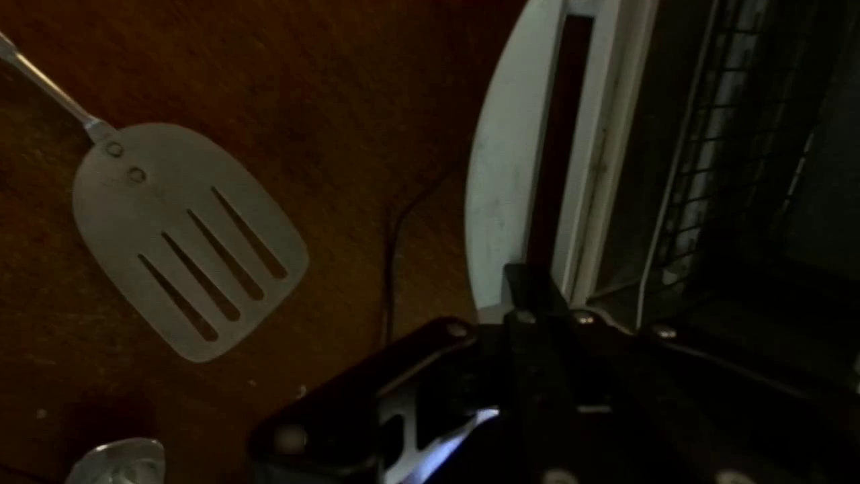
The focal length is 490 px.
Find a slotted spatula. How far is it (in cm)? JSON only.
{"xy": [154, 209], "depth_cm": 18.7}
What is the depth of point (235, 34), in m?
0.192
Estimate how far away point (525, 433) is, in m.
0.077
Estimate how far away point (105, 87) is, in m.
0.174
